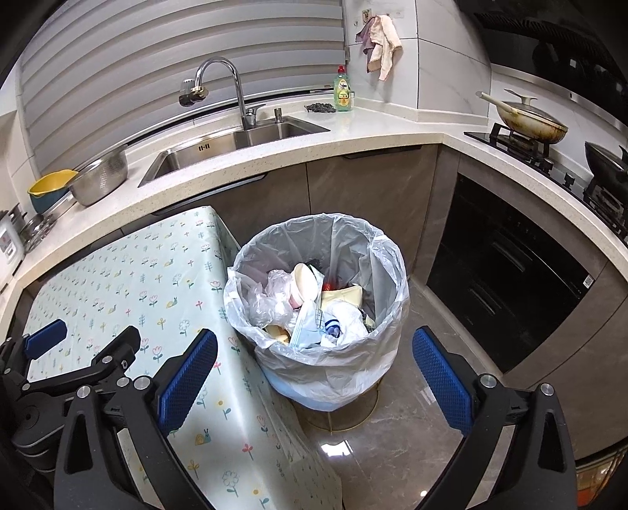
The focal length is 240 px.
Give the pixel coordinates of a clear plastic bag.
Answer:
(377, 255)

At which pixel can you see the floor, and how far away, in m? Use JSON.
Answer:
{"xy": [393, 443], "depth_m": 0.683}

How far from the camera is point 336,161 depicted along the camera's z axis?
0.612m

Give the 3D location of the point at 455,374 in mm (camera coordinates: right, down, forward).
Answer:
(49, 39, 69)

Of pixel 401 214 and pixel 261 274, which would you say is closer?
pixel 261 274

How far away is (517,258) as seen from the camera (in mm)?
579

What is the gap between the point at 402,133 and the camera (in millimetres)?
615

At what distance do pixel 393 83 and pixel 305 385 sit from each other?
105.5cm

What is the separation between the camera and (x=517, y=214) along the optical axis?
52.9cm

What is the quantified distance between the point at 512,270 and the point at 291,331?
73.4cm

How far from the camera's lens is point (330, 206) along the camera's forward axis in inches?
27.58

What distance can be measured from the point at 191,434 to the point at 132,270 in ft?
1.092

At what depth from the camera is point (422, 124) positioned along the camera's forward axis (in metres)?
0.737

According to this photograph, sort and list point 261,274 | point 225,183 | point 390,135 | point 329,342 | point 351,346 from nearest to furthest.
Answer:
1. point 351,346
2. point 329,342
3. point 261,274
4. point 225,183
5. point 390,135

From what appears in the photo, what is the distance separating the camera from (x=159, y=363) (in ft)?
0.764

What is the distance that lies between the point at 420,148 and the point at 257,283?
68.7 centimetres

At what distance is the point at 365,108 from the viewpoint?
971 millimetres

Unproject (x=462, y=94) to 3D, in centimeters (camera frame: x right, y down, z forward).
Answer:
(65.5, -75.3, 73.4)

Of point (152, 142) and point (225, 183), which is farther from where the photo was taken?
point (152, 142)

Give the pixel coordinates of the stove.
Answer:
(550,155)

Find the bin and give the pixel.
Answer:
(318, 298)
